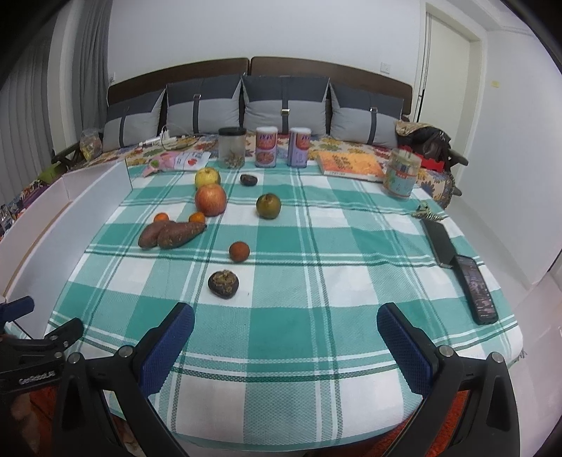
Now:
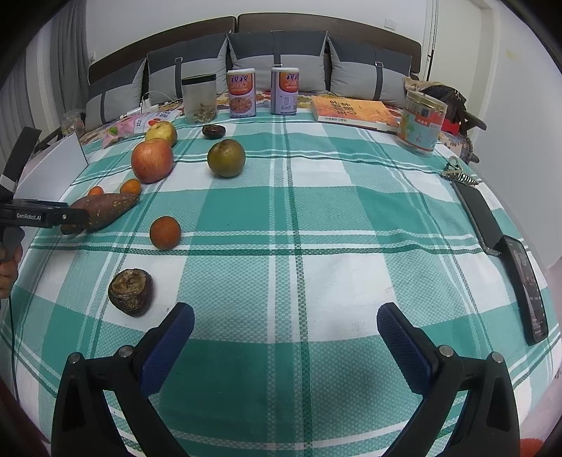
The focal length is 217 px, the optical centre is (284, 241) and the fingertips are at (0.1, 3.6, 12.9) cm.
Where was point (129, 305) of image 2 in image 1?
[226, 290]
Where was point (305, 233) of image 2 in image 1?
[322, 254]
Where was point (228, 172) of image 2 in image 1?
[270, 215]
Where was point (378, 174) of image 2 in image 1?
[365, 218]
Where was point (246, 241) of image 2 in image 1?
[289, 258]
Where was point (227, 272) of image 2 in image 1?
[281, 274]
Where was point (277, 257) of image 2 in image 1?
[308, 267]
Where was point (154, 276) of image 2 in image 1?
[234, 276]
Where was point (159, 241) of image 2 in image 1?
[238, 256]
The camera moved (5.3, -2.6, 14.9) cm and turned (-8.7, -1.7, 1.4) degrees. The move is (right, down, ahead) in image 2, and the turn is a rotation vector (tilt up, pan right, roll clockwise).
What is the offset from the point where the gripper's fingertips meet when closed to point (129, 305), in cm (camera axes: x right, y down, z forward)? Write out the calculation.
In image 1: (226, 290)
Lens distortion: too large to triangulate
Depth by eye ≈ 13.0 cm
Right of the camera ≈ -12.0 cm
Down from the camera ≈ 4.9 cm
Offset = (right, down, depth) - fingertips = (-12.0, 4.9, 13.0) - (0.1, 3.6, 12.9) = (-12.1, 1.3, 0.1) cm
If I closed now, would that point be between the fingertips? no
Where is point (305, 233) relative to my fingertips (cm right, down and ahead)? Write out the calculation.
In image 1: (322, 254)
Lens distortion: small
Without the rotation = (322, 254) rotated by (8.7, 1.7, -1.4) degrees = (329, 220)
Parallax in x = 329 - 305 = 24 px
Pixels from centre = 329 - 284 = 45 px
Depth = (focal length * move right - pixels from centre * move ahead) / parallax = (217 * 5.3 - 45 * 14.9) / 24 = (1150.1 - 670.5) / 24 = 479.6 / 24 = 20.0 cm
Right of the camera = (x - centre x) * depth / focal length = (305 - 284) * 20.0 / 217 = 1.9 cm
Down from the camera = (y - centre y) * depth / focal length = (233 - 241) * 20.0 / 217 = -0.7 cm
Offset = (right, down, depth) - fingertips = (1.9, -0.7, 20.0) - (0.1, 3.6, 12.9) = (1.8, -4.3, 7.1) cm
If I closed now, would that point be between the fingertips? no
